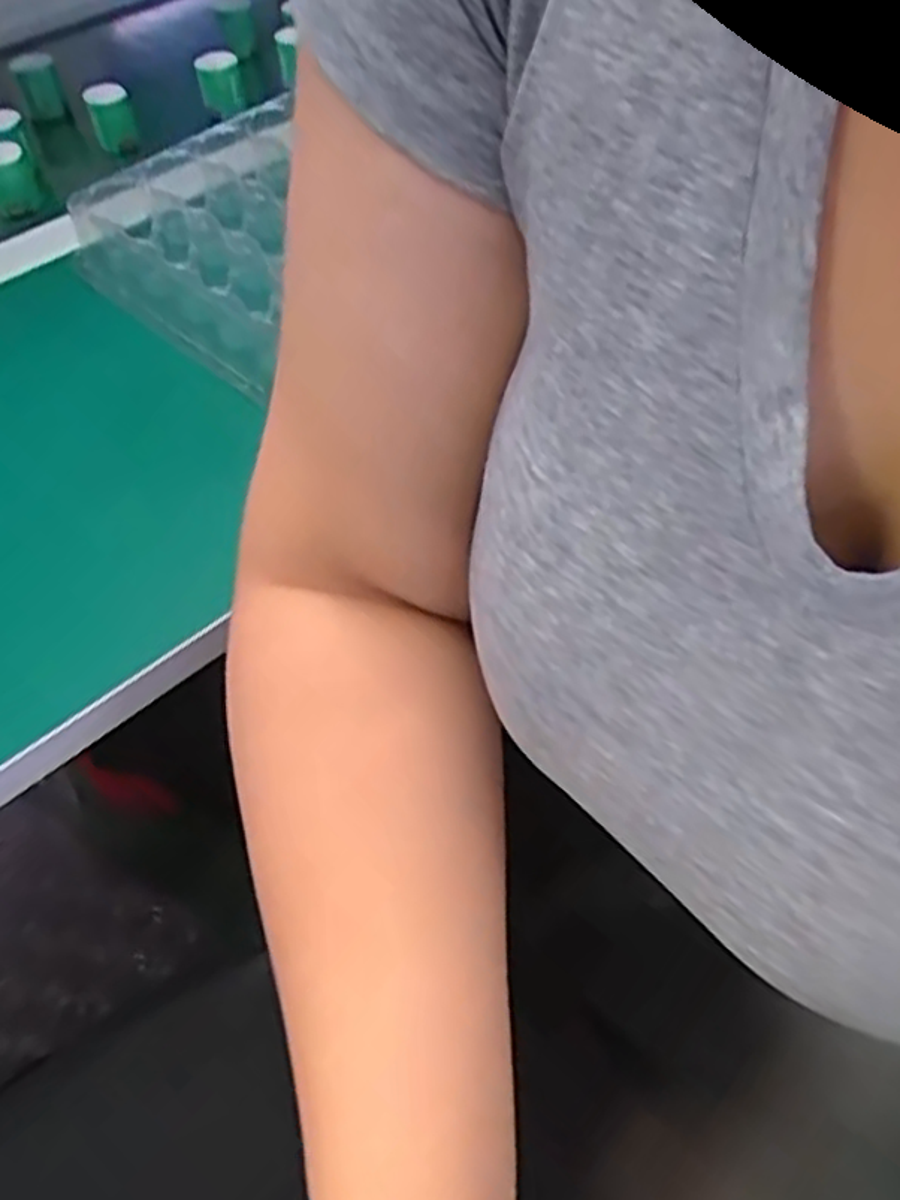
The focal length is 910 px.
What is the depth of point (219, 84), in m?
0.654
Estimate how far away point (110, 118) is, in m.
0.623
